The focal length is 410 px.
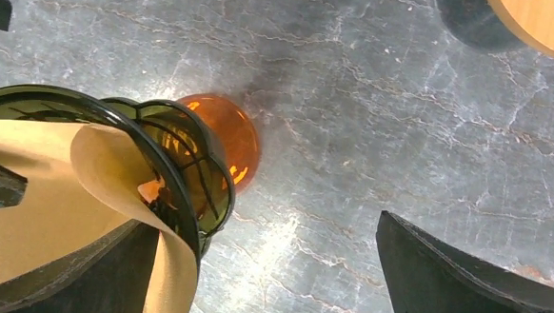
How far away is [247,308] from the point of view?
36.2 centimetres

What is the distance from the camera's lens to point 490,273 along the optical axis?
0.088 meters

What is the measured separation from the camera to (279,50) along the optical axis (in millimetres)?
320

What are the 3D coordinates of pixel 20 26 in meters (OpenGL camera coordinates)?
(-0.213, 0.108, -0.340)

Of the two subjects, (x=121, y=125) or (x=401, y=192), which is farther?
(x=401, y=192)

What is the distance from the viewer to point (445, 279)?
91 mm

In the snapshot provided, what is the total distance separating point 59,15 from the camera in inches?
13.17

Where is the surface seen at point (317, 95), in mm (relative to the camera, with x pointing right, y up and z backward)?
(31, 47, -323)

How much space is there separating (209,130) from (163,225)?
0.085 metres

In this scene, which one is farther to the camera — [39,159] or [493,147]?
[493,147]

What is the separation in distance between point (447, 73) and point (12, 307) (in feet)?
1.015

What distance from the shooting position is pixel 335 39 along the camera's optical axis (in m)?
0.314

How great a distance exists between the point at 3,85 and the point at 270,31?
236mm

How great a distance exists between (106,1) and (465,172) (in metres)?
0.314

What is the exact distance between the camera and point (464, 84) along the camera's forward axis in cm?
30.9

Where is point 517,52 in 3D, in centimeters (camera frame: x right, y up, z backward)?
(17.5, 7.5, -30.2)

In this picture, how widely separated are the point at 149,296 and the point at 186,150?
0.077 m

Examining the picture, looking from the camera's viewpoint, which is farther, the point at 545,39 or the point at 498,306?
the point at 545,39

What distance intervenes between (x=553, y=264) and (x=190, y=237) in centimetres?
31.9

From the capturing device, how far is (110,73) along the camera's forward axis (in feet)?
1.110

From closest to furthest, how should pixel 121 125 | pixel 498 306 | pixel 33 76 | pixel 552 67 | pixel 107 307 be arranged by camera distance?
pixel 498 306 → pixel 107 307 → pixel 121 125 → pixel 552 67 → pixel 33 76

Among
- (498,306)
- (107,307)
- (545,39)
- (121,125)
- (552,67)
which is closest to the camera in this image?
(498,306)

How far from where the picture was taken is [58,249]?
150 millimetres
